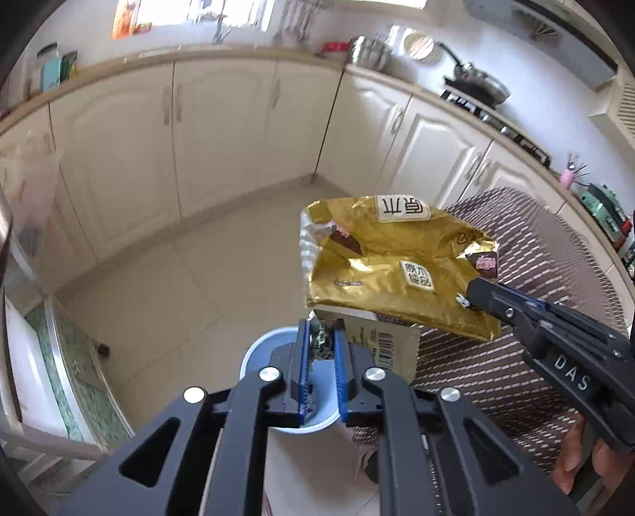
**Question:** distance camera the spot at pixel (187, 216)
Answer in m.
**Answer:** Depth: 0.96 metres.

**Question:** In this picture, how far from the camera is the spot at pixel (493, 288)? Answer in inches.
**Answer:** Looks like 5 inches.

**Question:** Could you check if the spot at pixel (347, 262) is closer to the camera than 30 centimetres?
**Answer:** Yes

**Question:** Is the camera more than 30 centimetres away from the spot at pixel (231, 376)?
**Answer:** Yes

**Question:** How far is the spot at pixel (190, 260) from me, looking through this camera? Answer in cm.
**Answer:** That's 92 centimetres.

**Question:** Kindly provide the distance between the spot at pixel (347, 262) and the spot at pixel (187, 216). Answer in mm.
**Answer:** About 1038 millimetres.

